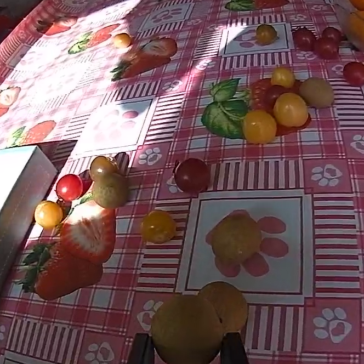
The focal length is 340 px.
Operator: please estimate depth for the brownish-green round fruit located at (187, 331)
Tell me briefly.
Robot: Looks like 0.10 m.
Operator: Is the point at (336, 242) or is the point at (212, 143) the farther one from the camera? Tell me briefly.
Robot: It would be the point at (212, 143).
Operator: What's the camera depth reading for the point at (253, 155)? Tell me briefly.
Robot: It's about 0.23 m away.
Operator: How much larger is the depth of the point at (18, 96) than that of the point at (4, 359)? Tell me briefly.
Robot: That's about 0.27 m.
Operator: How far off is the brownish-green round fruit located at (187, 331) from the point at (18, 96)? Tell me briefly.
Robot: Approximately 0.47 m.
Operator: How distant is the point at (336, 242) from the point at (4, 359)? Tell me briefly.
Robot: 0.23 m or so.
